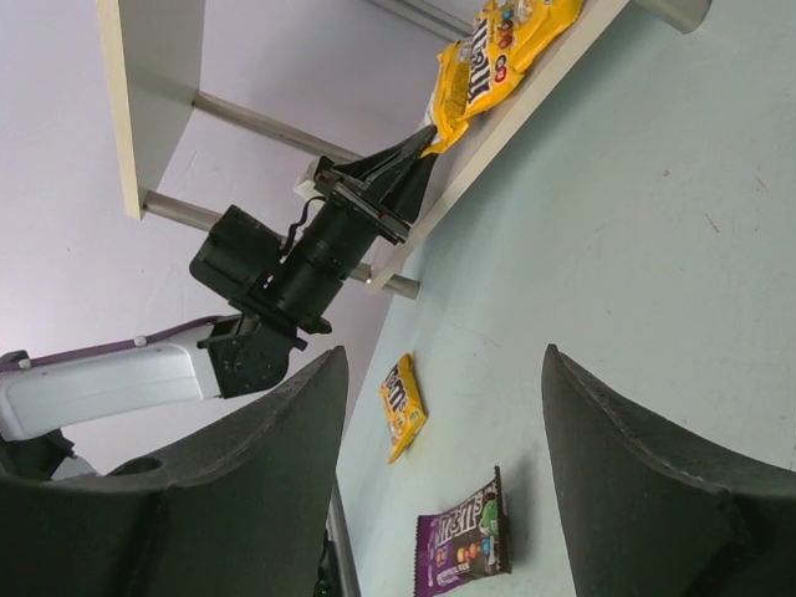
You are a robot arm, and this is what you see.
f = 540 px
With respect to the yellow packet at <406, 411>, does the yellow candy bag at <485, 62> appear down or up in the frame?
up
relative to the camera, is the yellow packet at <406, 411> farther or closer than the purple candy bag at <460, 535>?
farther
moving the gripper 60 centimeters forward: do the fingertips end up past the yellow candy bag at <485, 62>? Write 1 for yes and 0 for no.
1
Gripper stays still; the yellow candy bag at <485, 62> moves. Left or right in the image to align?
left
Down or up in the picture: which way must the yellow candy bag at <485, 62> go to end up at the purple candy bag at <460, 535>?
down
